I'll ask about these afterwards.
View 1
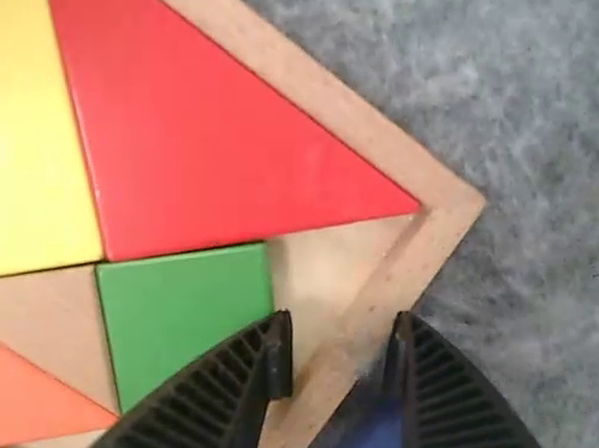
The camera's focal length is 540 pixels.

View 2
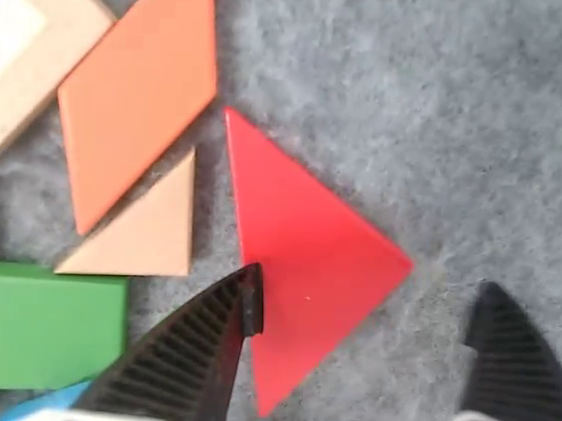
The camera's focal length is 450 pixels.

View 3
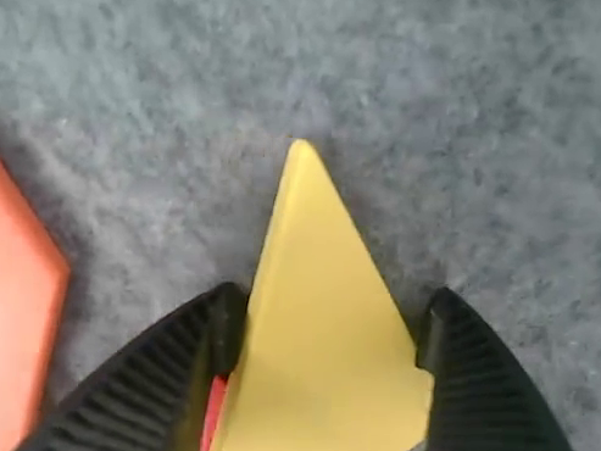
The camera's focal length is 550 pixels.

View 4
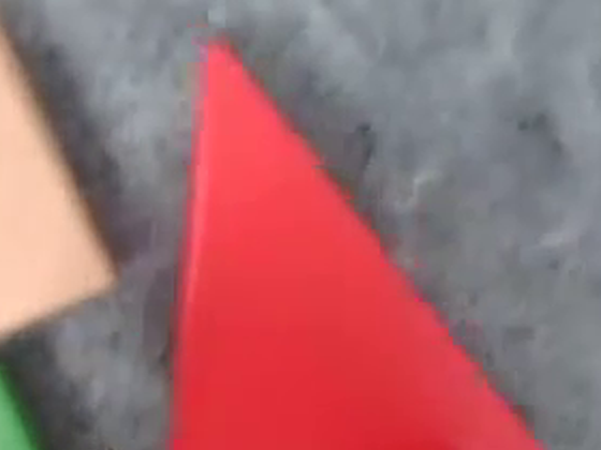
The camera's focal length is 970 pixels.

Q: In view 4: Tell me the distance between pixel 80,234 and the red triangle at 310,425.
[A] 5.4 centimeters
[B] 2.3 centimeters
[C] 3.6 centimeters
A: C
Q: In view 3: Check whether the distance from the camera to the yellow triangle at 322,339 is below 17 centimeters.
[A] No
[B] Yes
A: B
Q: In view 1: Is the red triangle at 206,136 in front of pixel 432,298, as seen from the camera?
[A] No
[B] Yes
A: B
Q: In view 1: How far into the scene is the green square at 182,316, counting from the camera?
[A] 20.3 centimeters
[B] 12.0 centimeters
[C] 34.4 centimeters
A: B
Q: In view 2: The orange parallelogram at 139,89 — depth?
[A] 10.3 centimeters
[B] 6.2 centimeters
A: A
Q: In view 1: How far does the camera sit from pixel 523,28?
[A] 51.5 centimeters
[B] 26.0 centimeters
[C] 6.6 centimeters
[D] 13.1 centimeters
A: D
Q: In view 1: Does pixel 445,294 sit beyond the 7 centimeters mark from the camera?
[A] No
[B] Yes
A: B
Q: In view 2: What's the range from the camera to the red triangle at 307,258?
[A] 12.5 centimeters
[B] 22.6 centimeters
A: A
